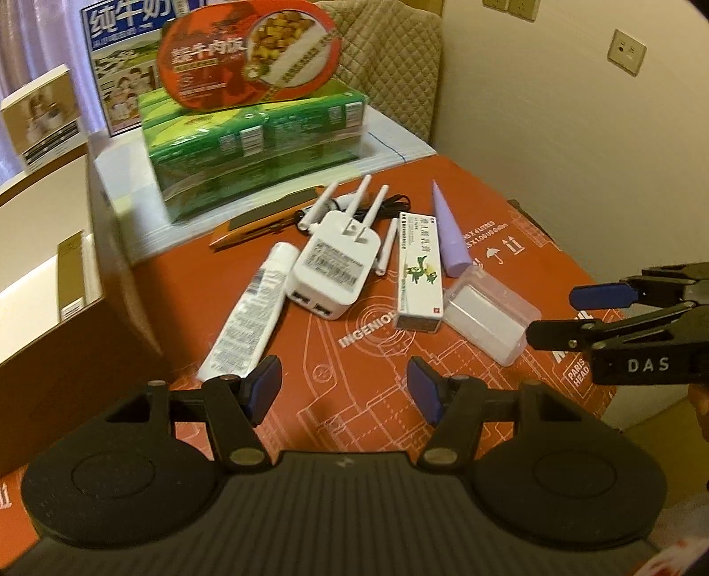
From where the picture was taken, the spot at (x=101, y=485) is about 4.1 centimetres away.
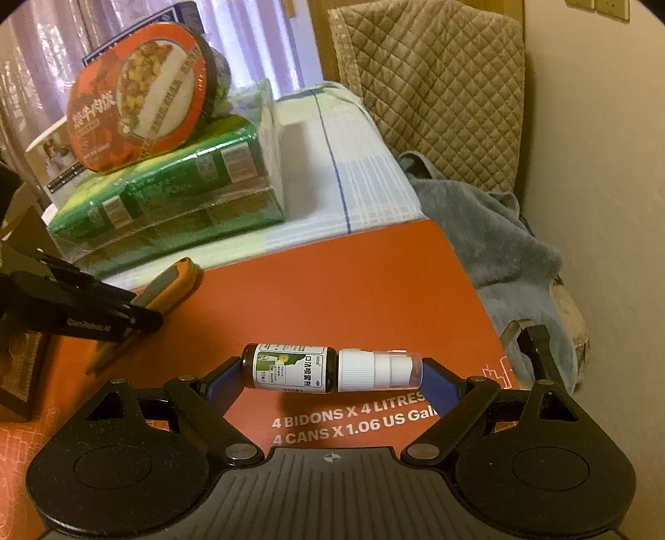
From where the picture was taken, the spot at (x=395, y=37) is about 42.6 centimetres away.
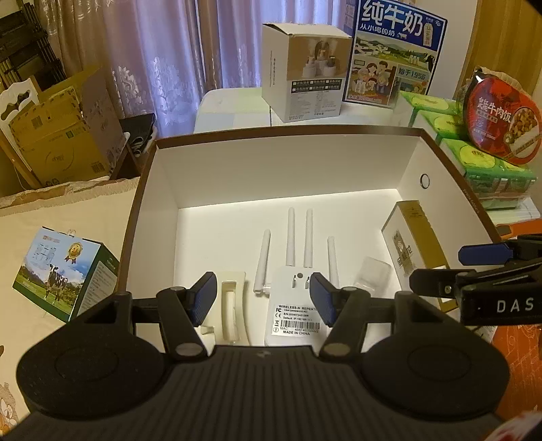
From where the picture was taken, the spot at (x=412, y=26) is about 35.6 centimetres away.
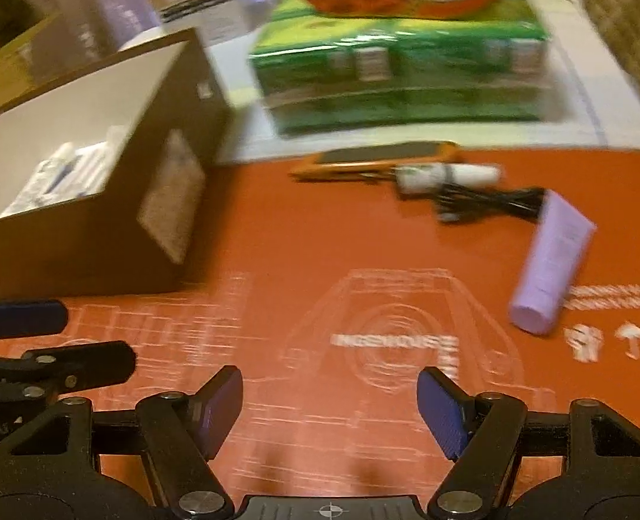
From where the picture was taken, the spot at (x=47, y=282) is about 35.7 centimetres away.
